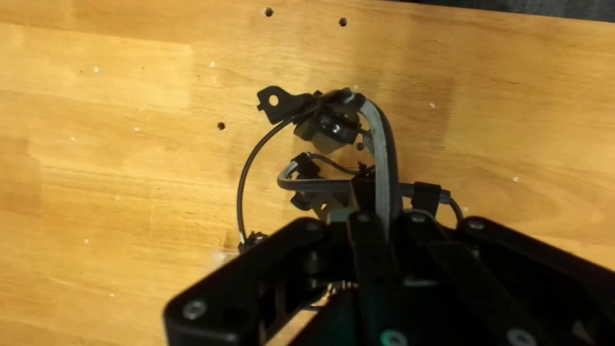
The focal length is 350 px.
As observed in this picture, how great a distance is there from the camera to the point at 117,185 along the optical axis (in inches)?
17.08

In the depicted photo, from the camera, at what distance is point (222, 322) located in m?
0.083

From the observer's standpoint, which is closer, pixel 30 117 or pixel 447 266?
pixel 447 266

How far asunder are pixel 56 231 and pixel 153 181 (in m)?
0.153

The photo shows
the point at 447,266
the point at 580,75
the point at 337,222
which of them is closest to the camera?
the point at 447,266

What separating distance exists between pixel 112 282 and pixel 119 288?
12 millimetres

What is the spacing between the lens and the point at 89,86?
1.385 ft

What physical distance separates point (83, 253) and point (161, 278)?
0.353ft

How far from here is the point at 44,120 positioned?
0.436 metres

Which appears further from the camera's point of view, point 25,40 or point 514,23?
point 25,40

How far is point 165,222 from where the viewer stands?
43.0cm

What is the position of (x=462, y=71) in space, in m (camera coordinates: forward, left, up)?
(0.357, -0.156, 0.105)

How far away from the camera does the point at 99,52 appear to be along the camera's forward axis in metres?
0.415

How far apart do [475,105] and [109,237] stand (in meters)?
0.454

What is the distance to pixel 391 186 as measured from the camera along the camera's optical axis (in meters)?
0.145

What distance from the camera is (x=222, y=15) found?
38.5 cm

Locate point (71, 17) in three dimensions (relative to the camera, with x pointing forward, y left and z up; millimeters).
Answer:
(412, 276, 184)
